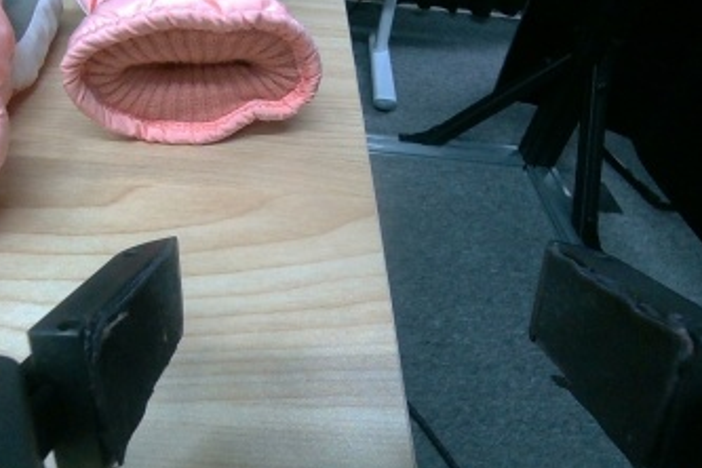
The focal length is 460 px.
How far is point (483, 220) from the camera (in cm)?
108.1
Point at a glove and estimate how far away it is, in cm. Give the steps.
Position in the image: (188, 64)
Edge pixels: (62, 67), (319, 67)
Size in pixels = 319 − 62 = 257 px
True size ≈ 9.6 cm
Depth = focal length × true size / size in pixels = 460 × 9.6 / 257 = 17.2 cm
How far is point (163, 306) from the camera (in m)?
0.086
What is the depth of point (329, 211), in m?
0.176
